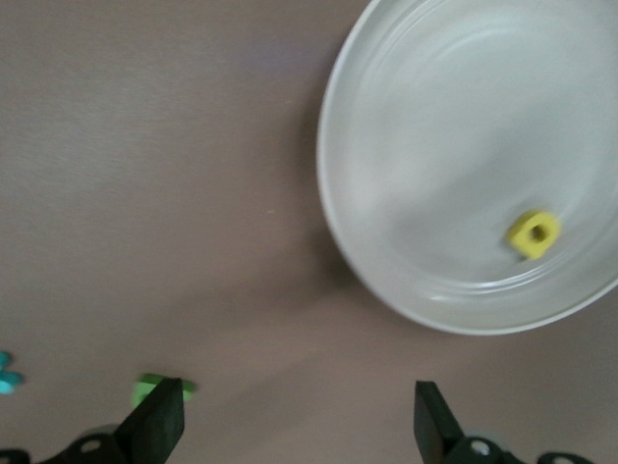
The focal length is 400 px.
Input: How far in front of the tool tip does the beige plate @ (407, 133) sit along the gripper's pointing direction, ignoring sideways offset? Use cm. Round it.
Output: Approximately 5 cm
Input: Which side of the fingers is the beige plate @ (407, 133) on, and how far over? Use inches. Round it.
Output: Right by 2 in
